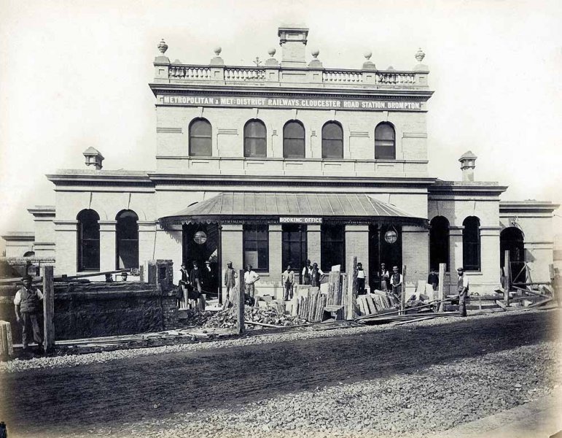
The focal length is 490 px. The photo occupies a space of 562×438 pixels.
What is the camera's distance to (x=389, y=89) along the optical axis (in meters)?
21.8

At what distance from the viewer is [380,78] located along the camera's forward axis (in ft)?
72.2

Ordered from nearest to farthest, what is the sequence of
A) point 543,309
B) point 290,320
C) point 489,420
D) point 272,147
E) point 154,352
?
point 489,420, point 154,352, point 290,320, point 543,309, point 272,147

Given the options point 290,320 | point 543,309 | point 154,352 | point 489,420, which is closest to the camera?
point 489,420

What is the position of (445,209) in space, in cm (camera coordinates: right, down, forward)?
(768, -46, 2306)

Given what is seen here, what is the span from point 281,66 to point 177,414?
17.5 metres

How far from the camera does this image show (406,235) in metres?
21.6

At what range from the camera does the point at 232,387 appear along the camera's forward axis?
810 centimetres

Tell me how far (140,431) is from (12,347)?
5.30 metres

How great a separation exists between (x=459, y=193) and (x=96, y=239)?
1634 centimetres

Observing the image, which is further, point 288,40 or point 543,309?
point 288,40

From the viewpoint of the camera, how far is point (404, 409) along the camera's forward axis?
7.22 meters

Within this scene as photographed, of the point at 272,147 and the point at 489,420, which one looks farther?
the point at 272,147

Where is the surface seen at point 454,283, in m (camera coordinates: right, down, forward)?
(7.89, 2.93, 22.50)

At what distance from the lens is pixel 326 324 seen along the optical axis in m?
14.1

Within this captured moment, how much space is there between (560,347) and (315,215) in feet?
32.7

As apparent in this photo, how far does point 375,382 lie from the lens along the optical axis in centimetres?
853

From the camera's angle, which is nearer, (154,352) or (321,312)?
(154,352)

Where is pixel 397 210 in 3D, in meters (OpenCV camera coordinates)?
(4.87, -0.35, 20.66)

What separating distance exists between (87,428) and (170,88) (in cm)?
1684

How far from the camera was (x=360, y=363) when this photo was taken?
9.79m

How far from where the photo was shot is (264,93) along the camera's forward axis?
21.3 m

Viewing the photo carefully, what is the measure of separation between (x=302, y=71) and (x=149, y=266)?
460 inches
